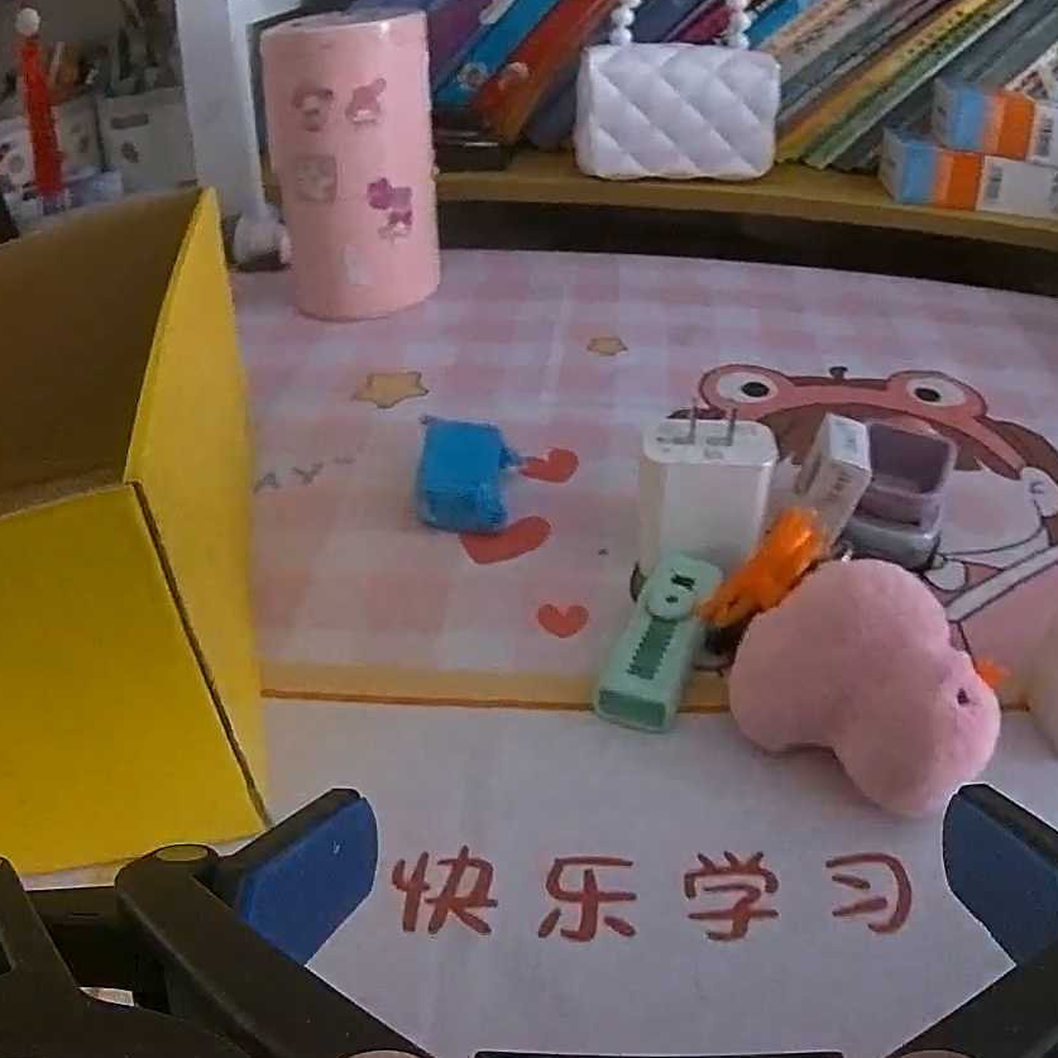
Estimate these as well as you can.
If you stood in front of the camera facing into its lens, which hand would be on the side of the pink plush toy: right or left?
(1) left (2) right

1

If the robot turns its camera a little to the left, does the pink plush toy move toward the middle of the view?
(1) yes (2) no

2

